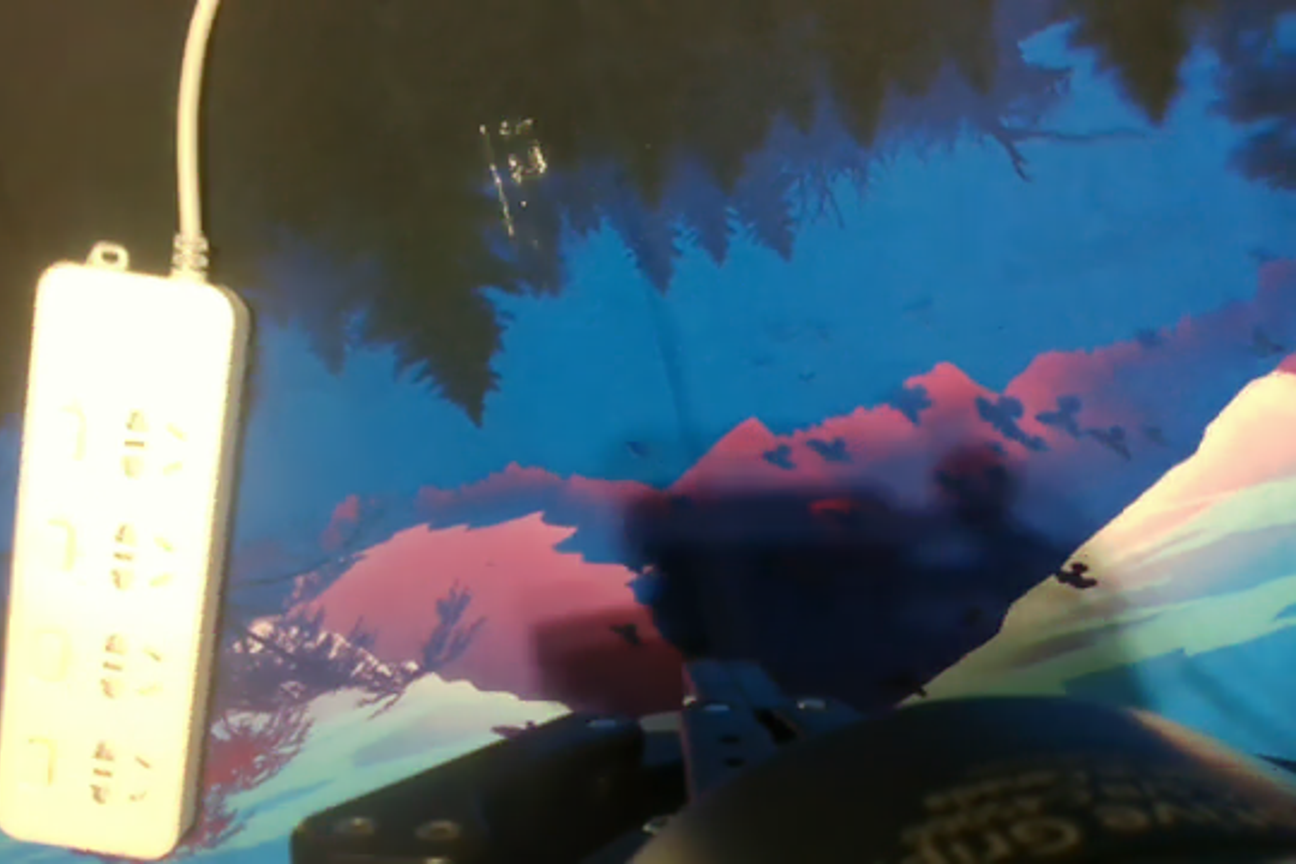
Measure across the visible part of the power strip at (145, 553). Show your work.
True size ~ 7.5 cm
Opposite edges: (14, 540), (222, 561)
Size in the image = sqrt((222 - 14)**2 + (561 - 540)**2) = 209 px
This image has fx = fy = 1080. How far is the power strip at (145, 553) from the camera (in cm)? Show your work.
Distance = focal length * true size / size in the image = 1080 * 7.5 / 209 = 38.8 cm
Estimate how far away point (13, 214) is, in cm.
41.5
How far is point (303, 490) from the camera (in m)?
0.43
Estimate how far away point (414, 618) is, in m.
0.43
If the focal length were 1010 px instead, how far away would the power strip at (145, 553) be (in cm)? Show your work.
Distance = focal length * true size / size in the image = 1010 * 7.5 / 209 = 36.2 cm
